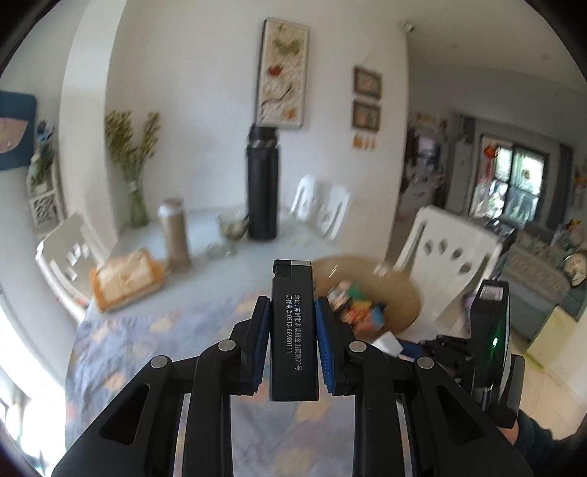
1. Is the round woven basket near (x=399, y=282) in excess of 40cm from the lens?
Yep
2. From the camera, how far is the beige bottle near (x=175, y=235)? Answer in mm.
Approximately 532mm
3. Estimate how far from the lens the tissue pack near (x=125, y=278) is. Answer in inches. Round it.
Approximately 16in
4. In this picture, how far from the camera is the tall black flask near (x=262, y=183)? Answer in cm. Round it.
Approximately 68cm
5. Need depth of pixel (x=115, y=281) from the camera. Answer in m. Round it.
Approximately 0.40m
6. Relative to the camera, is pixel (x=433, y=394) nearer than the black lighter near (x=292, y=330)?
Yep
